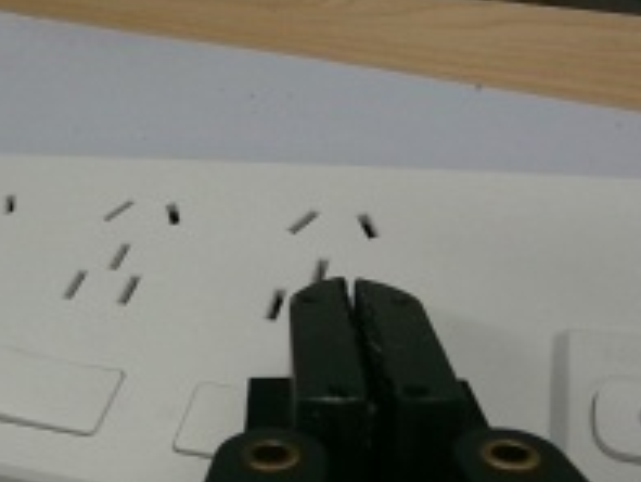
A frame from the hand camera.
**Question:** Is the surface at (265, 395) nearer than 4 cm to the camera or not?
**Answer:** no

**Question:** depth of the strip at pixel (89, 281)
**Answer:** about 14.4 cm

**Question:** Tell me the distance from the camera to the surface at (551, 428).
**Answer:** about 10.7 cm

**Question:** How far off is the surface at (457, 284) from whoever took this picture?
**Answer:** about 13.1 cm

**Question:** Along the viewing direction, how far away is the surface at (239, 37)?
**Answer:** about 31.8 cm

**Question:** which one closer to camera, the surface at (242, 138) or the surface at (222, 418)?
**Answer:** the surface at (222, 418)

